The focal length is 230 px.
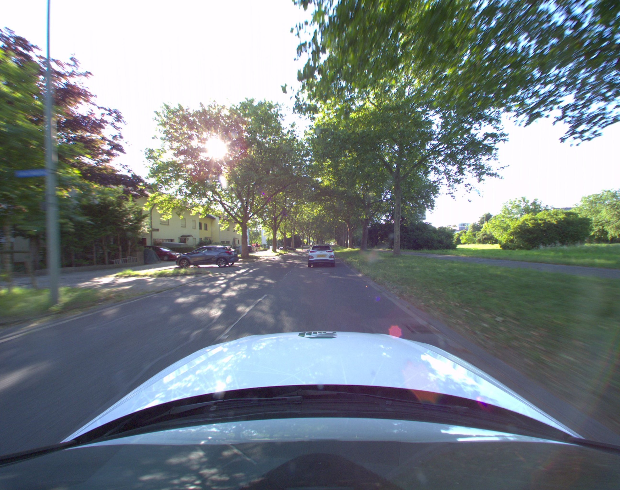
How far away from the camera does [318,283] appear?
29.9ft

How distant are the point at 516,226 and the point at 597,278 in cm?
3831

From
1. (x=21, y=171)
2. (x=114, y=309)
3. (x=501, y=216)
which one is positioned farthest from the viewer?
(x=501, y=216)

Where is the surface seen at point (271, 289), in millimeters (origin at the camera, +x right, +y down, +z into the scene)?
(-1469, 1561, 8004)

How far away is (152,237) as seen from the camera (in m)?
26.9

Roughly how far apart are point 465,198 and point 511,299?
52.5 ft

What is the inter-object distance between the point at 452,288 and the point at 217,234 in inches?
1732

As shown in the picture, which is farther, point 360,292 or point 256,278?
point 256,278

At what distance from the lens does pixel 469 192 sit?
18155mm

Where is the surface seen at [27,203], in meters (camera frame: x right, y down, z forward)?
(-7.44, -1.03, 6.01)

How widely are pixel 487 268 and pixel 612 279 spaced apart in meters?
3.09

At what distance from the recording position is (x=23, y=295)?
599 cm

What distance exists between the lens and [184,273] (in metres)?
12.1

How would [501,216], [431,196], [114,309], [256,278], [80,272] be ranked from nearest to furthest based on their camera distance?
[114,309]
[256,278]
[80,272]
[431,196]
[501,216]

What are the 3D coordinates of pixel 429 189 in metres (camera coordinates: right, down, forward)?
(13.95, -6.52, 28.18)

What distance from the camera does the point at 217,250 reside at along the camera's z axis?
644 inches

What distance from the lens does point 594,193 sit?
240 ft

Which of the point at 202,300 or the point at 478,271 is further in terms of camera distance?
the point at 478,271

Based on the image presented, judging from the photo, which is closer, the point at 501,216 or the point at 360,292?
the point at 360,292

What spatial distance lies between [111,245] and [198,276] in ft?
40.6

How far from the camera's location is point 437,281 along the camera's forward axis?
288 inches

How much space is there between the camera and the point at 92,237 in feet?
46.8

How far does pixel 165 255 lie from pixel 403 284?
80.2ft
